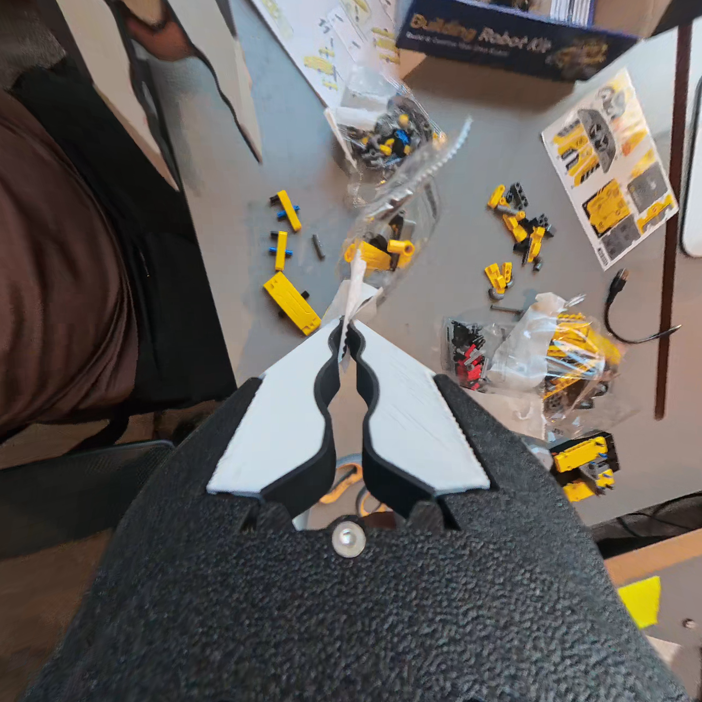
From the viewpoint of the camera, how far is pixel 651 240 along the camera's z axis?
0.39 meters

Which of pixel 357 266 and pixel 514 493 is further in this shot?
pixel 357 266

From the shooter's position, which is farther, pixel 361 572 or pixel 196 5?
pixel 196 5

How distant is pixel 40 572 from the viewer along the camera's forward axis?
101.2 centimetres

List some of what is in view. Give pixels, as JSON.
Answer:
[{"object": "clear parts bag", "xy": [382, 243]}]

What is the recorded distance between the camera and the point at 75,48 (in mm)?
168

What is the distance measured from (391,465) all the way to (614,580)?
0.54 m

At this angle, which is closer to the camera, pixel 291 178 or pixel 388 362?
pixel 388 362

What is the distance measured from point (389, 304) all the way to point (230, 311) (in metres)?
0.18

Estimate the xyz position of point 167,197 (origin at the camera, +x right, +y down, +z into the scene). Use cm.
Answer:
(-23.5, -19.7, 37.8)

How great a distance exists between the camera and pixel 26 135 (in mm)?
314

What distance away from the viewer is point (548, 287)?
1.241 ft

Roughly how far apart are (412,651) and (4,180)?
441 mm

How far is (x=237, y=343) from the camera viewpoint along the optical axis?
0.33 m

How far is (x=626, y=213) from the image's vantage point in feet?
1.24

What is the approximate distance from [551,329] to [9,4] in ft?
4.67

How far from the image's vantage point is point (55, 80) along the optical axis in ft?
1.12

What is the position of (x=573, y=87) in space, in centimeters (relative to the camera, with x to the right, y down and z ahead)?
(25.4, -30.0, 33.6)
